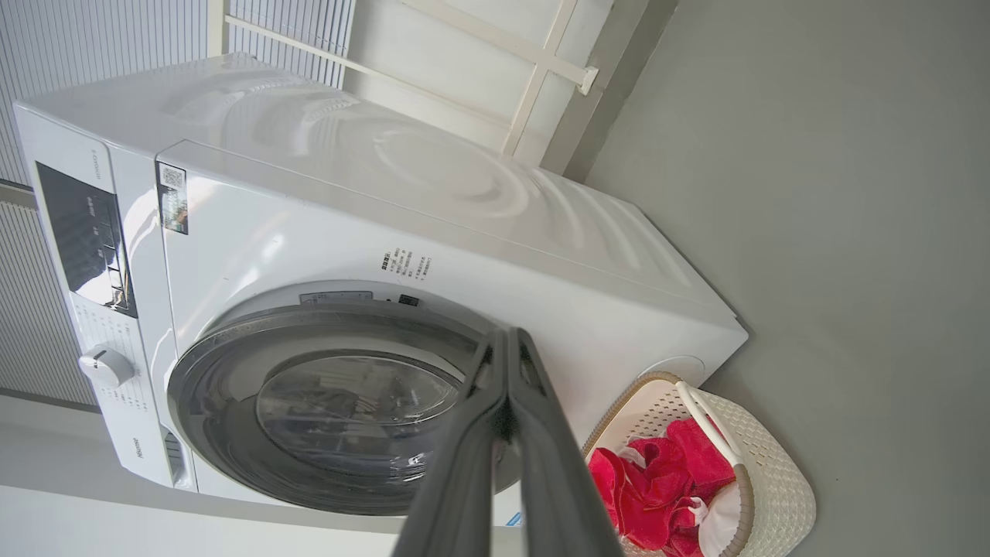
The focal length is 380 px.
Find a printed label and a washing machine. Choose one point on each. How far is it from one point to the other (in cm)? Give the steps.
Printed label: pixel (407, 264), depth ~ 40.0 cm
Washing machine: pixel (300, 244), depth ~ 38.0 cm
Offset across the image ~ 10.5 cm
Depth offset = 40.0 - 38.0 = 2.0 cm
Straight-line distance = sqrt(offset across the image**2 + depth offset**2) = sqrt(10.5**2 + 2.0**2) = 10.7 cm
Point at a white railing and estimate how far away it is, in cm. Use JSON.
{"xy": [541, 55], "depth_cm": 108.4}
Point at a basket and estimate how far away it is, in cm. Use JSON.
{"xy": [661, 401], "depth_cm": 51.3}
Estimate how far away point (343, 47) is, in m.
1.094
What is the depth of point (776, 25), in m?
0.598
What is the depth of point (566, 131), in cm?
118.7
